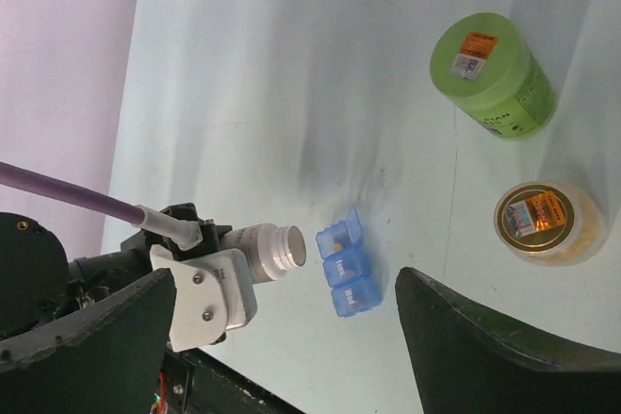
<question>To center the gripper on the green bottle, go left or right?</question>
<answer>right</answer>
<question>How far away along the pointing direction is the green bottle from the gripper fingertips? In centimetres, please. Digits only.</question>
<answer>13</answer>
